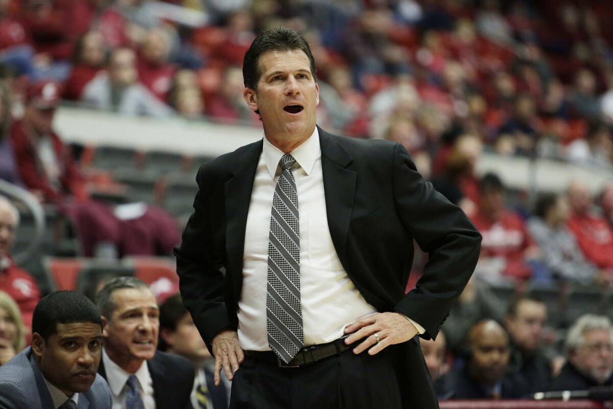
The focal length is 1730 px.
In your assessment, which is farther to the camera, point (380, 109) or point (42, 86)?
point (380, 109)

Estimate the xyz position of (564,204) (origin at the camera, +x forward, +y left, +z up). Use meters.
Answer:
(16.59, -2.47, 0.00)

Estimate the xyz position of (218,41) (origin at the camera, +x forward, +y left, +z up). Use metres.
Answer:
(19.80, 1.01, 1.86)

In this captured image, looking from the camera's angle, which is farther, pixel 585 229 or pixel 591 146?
pixel 591 146

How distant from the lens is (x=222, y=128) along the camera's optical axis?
661 inches

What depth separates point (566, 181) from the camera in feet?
65.4

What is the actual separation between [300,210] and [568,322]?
9312mm

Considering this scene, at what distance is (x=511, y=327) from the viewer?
11.1 meters

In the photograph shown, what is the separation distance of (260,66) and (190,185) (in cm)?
981

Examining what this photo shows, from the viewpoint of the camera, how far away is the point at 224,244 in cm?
503

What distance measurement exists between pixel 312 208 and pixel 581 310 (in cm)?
959

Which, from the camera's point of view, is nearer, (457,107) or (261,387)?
(261,387)

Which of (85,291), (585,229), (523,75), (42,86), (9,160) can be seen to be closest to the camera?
(85,291)

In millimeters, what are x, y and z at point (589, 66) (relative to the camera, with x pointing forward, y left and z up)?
(28766, -4688, 2291)

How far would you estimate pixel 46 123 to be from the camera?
12.4 meters

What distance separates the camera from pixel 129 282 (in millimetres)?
7016

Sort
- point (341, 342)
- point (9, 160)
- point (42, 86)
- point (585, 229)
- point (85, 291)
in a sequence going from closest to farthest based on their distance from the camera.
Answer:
1. point (341, 342)
2. point (85, 291)
3. point (9, 160)
4. point (42, 86)
5. point (585, 229)

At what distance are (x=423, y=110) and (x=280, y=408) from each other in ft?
46.3

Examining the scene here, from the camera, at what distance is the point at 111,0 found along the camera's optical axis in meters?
18.6

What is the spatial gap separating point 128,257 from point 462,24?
15698 millimetres

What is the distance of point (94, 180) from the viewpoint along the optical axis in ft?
45.5

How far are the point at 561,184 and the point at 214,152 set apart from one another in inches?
191

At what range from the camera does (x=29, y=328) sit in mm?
8406
